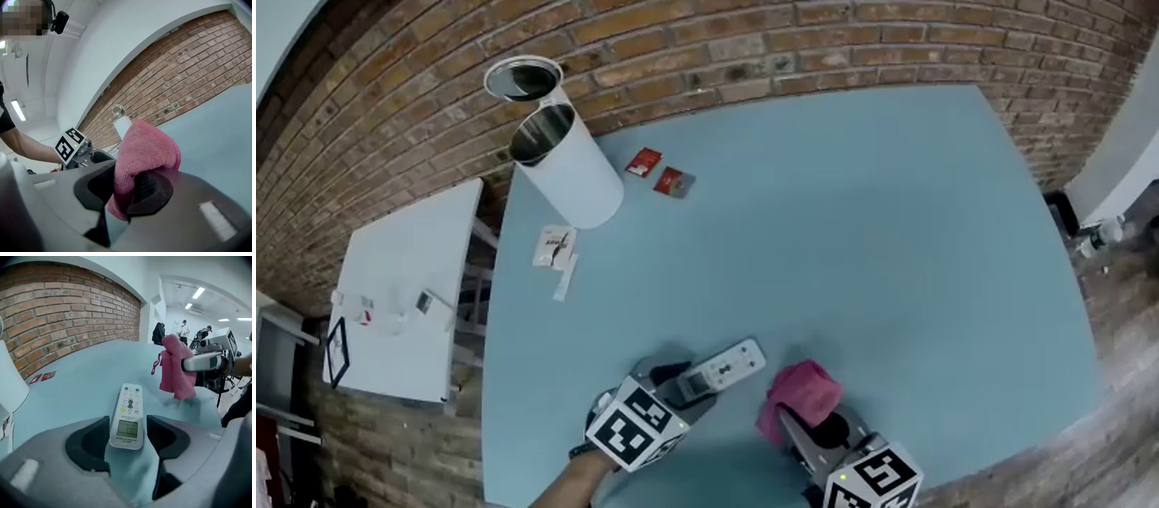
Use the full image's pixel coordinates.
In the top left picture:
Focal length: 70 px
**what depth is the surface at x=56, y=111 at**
Around 265.2 cm.

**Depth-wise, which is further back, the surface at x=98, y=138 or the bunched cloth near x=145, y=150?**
The surface at x=98, y=138.

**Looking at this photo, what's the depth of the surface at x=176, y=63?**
Around 41.9 cm.

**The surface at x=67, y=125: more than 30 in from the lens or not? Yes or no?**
Yes.

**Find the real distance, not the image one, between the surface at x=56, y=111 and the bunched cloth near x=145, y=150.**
Around 418.8 cm.

